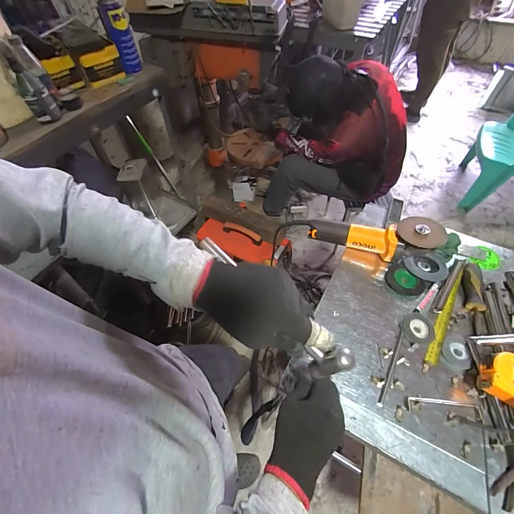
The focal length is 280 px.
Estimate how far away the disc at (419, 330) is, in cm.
56.6
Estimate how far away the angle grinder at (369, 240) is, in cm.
65.8
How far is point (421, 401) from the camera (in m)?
0.480
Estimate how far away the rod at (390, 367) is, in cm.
53.1
